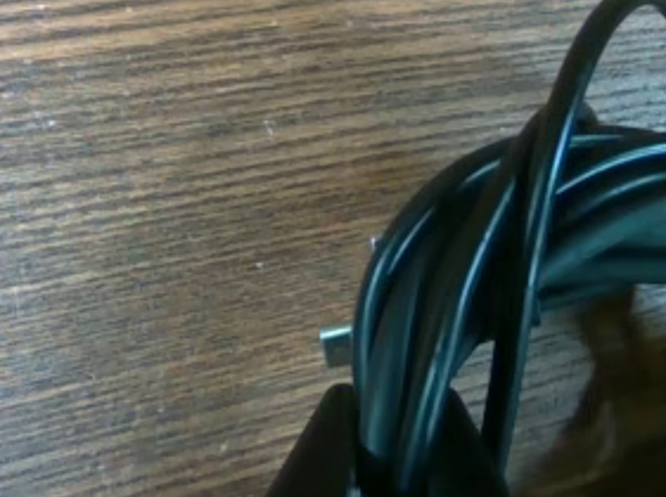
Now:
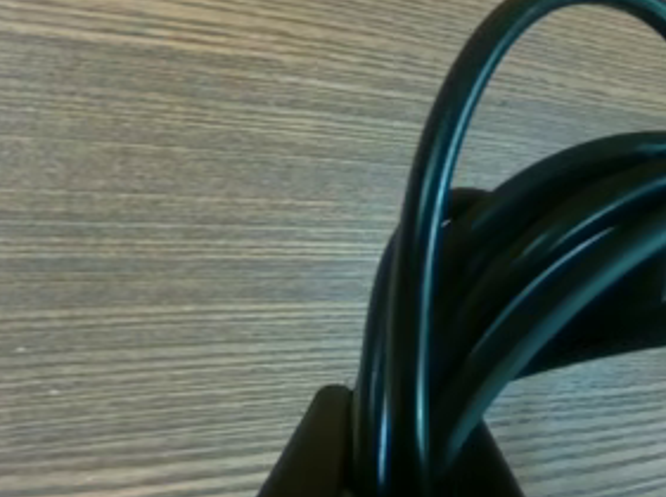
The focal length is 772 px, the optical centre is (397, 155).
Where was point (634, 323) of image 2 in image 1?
on the gripper
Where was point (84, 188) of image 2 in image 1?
out of view
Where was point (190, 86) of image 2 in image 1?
[80, 133]
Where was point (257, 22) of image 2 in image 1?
out of view
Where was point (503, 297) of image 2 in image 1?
on the gripper
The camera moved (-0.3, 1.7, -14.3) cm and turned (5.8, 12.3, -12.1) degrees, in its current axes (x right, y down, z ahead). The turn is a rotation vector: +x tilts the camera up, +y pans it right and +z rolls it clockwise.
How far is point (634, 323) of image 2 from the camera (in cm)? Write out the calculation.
Match in image 1: it moves with the camera, so can't triangulate
Depth by eye ≈ 9.1 cm
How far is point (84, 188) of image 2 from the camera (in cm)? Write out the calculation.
Match in image 1: out of view, so can't triangulate
Depth by eye ≈ 22.4 cm
